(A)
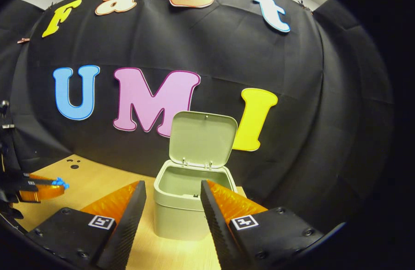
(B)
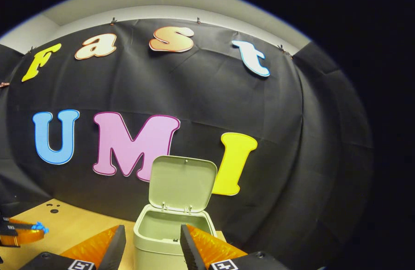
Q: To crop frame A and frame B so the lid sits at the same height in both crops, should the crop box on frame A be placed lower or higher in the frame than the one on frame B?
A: higher
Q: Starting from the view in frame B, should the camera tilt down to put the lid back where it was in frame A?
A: yes
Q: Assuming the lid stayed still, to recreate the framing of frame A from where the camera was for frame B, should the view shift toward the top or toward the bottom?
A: toward the bottom
